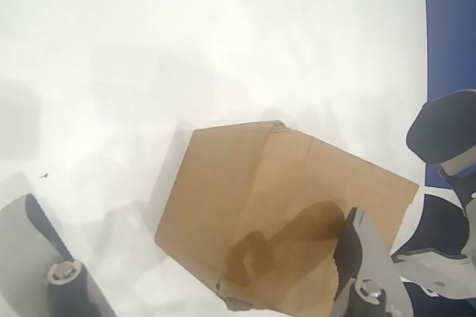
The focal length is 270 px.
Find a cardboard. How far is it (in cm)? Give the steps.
Pixel: (260, 201)
Edge pixels: (238, 308), (315, 139)
Size in the image = √((315 − 238)² + (308 − 139)²) = 186 px
True size ≈ 8.0 cm
Distance = focal length × true size / size in the image = 270 × 8.0 / 186 = 11.6 cm
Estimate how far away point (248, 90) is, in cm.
20.0
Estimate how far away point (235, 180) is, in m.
0.12
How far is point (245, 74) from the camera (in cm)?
19.6
